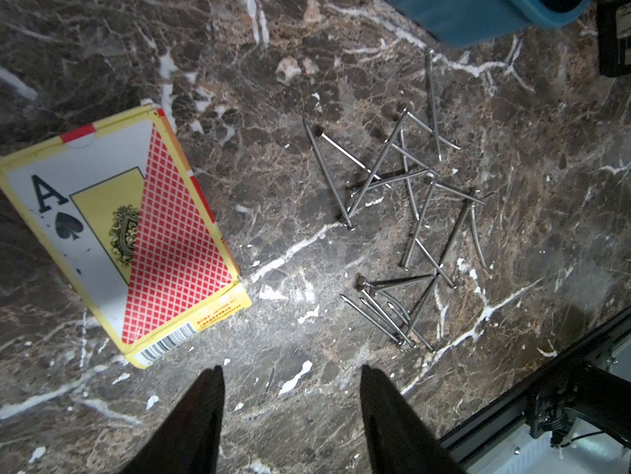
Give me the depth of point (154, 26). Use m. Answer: 0.121 m
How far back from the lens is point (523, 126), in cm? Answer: 27.2 cm
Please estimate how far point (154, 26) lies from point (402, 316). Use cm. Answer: 24.7 cm
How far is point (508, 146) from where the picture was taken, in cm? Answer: 26.6 cm
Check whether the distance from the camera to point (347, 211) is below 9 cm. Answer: No
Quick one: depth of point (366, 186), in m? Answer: 0.186 m
